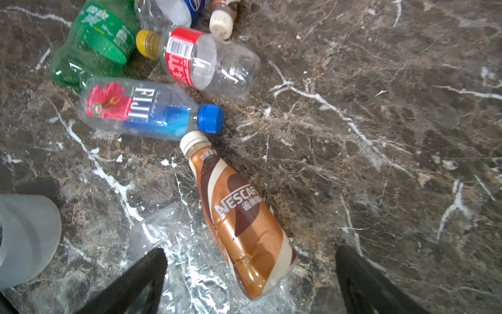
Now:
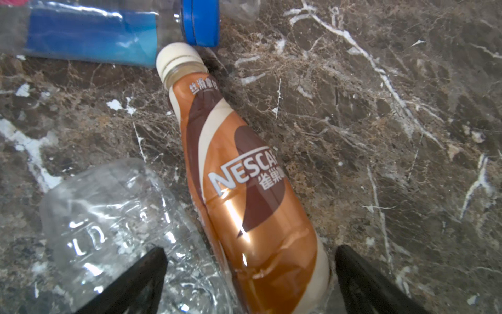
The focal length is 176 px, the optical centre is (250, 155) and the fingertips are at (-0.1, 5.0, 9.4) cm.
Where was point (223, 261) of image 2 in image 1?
[228, 257]
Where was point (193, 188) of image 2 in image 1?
[206, 215]
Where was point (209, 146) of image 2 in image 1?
[213, 189]
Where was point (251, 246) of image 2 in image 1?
[239, 245]
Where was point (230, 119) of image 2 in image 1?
[224, 172]
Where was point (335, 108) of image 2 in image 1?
[311, 151]
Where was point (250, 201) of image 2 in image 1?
[237, 219]
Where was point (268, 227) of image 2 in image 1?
[248, 232]
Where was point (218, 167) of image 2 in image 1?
[219, 201]
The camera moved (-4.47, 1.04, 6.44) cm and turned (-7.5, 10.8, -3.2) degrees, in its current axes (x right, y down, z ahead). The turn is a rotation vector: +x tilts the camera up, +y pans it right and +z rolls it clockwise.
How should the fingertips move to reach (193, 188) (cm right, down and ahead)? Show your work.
In image 1: (206, 215)
Lens distortion: small
With the camera's turn undone = (206, 215) rotated by (7.5, -10.8, 3.2) degrees = (168, 190)
Parallax in x = 168 - 193 = -25 px
Pixels from centre = 168 - 250 = -82 px
Depth = (focal length * move right - pixels from centre * move ahead) / parallax = (176 * (-4.47) - (-82) * 6.44) / (-25) = (-786.72 - (-528.08)) / (-25) = -258.64 / (-25) = 10.3 cm
Right of the camera = (x - centre x) * depth / focal length = (193 - 250) * 10.3 / 176 = -3.3 cm
Down from the camera = (y - centre y) * depth / focal length = (188 - 155) * 10.3 / 176 = 1.9 cm
Offset = (right, down, depth) - fingertips = (-3.3, 1.9, 10.3) - (-0.1, 5.0, 9.4) = (-3.2, -3.1, 0.9) cm
Would the fingertips close on that exact spot? no
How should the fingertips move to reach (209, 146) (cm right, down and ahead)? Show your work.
In image 1: (213, 189)
Lens distortion: small
With the camera's turn undone = (213, 189) rotated by (7.5, -10.8, 3.2) degrees = (176, 164)
Parallax in x = 176 - 209 = -33 px
Pixels from centre = 176 - 250 = -74 px
Depth = (focal length * move right - pixels from centre * move ahead) / parallax = (176 * (-4.47) - (-74) * 6.44) / (-33) = (-786.72 - (-476.56)) / (-33) = -310.16 / (-33) = 9.4 cm
Right of the camera = (x - centre x) * depth / focal length = (209 - 250) * 9.4 / 176 = -2.2 cm
Down from the camera = (y - centre y) * depth / focal length = (146 - 155) * 9.4 / 176 = -0.5 cm
Offset = (right, down, depth) - fingertips = (-2.2, -0.5, 9.4) - (-0.1, 5.0, 9.4) = (-2.1, -5.5, 0.0) cm
Would the fingertips close on that exact spot? no
